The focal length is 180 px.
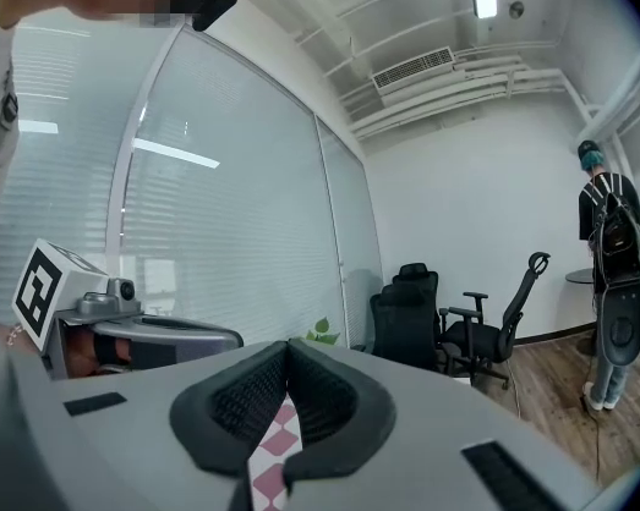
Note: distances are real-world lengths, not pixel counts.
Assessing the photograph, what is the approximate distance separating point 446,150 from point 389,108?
2.769 ft

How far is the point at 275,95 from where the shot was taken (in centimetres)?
86.9

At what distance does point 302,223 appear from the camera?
918 mm

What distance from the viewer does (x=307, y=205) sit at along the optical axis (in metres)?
0.973

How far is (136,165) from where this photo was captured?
30.8 centimetres

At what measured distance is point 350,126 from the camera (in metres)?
1.930

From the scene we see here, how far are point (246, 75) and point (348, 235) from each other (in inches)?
47.52

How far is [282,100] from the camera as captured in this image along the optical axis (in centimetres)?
91.3

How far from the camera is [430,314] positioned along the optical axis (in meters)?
1.276

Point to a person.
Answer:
[634, 199]

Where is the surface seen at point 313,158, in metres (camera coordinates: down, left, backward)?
(-0.629, 0.027, -1.112)

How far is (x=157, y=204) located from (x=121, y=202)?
94 mm

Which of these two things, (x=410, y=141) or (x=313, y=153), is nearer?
(x=313, y=153)

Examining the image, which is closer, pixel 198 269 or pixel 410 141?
pixel 198 269

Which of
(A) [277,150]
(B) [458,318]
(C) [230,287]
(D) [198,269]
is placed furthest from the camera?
(B) [458,318]

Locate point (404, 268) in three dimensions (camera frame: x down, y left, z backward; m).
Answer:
(0.153, -0.981, -2.106)

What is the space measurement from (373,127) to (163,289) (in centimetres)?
249.1

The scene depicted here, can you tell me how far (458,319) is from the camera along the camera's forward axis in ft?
6.121
